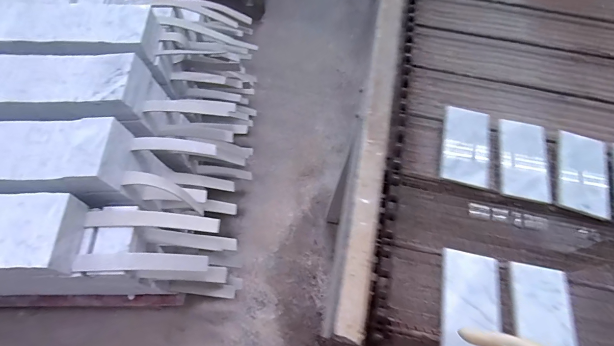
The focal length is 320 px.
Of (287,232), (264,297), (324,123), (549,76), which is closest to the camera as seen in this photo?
(549,76)

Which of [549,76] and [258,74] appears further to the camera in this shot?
[258,74]

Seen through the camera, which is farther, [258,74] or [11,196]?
[258,74]

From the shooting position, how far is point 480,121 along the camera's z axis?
24.95 inches

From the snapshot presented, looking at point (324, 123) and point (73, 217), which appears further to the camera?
point (324, 123)

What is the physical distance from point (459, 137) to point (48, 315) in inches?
55.71

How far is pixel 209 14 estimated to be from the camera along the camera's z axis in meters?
1.264

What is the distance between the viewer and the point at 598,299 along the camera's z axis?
0.592 m

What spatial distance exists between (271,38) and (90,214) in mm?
1552

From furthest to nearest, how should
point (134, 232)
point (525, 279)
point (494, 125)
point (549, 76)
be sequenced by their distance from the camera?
1. point (549, 76)
2. point (134, 232)
3. point (494, 125)
4. point (525, 279)

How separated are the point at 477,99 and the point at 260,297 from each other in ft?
3.140

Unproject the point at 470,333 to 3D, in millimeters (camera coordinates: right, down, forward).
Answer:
(175, 172, 348)

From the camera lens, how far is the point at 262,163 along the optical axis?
4.856ft

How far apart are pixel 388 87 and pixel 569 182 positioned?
1.209 feet

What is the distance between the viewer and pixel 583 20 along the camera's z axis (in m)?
1.059

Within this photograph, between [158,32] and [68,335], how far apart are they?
1.080 metres

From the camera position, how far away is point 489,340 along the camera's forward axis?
337 millimetres

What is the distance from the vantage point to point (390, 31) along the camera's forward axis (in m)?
0.762

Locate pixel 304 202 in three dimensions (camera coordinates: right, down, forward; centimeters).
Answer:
(-1.4, 13.1, 139.2)

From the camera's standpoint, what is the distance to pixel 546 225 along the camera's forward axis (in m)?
0.567

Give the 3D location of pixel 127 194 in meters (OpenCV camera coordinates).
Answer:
(-0.444, 0.053, 0.773)

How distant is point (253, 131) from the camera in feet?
5.171

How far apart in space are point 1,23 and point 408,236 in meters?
1.230
